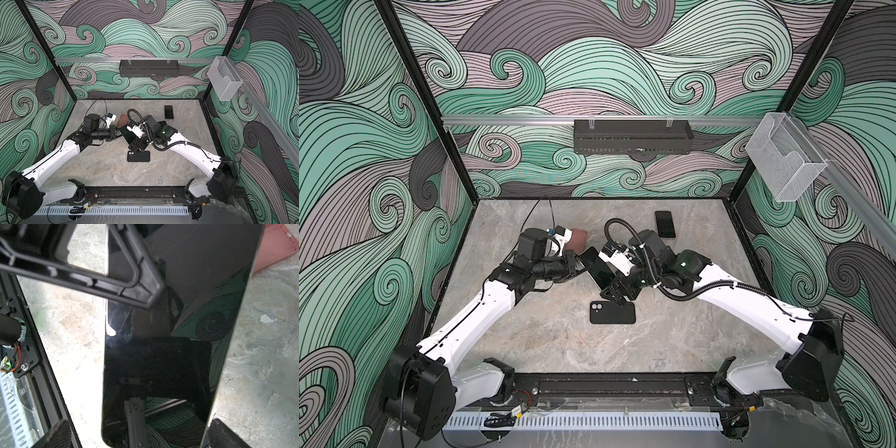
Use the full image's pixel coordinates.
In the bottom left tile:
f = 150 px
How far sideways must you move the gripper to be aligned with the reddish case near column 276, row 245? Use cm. 25.8 centimetres right
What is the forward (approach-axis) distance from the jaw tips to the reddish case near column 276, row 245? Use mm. 263 millimetres
